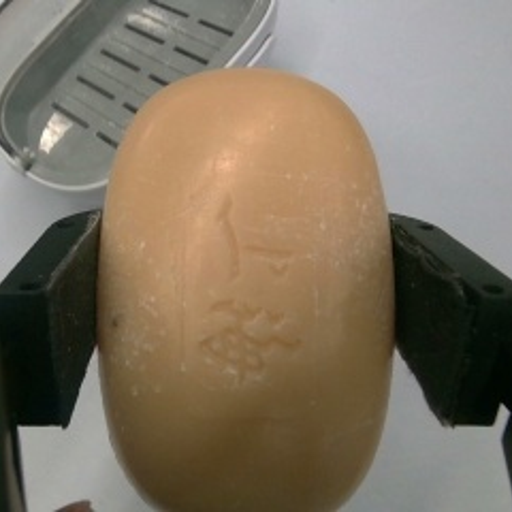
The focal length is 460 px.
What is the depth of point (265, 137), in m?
0.087
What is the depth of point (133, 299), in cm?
8.4
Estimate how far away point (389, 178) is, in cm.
21.3
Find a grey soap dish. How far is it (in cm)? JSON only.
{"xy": [71, 58], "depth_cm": 20.6}
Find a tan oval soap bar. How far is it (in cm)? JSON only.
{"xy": [246, 272], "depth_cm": 8.0}
